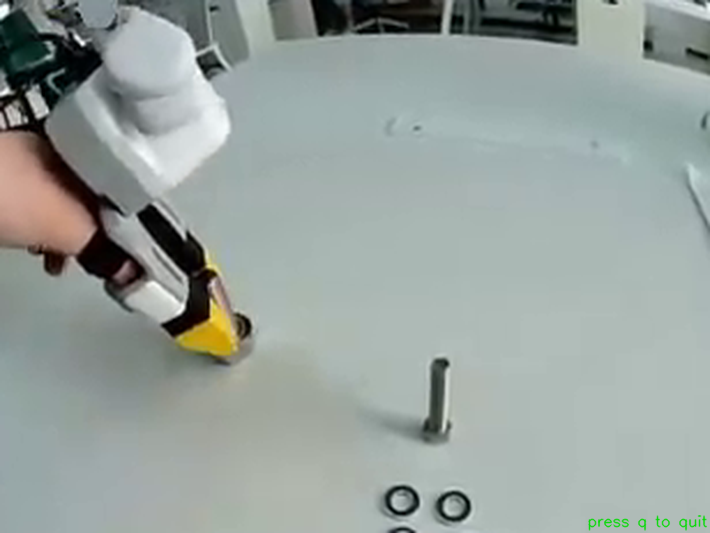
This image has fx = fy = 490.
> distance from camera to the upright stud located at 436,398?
0.242 m
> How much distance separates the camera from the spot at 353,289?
0.371 m
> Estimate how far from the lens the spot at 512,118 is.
0.611 m
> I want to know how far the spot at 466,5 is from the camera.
4.448 m
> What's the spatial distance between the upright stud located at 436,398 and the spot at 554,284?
0.167 m
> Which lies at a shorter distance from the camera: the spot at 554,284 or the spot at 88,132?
the spot at 88,132
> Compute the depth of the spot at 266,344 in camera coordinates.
0.335 m
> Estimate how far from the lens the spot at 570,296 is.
0.343 m
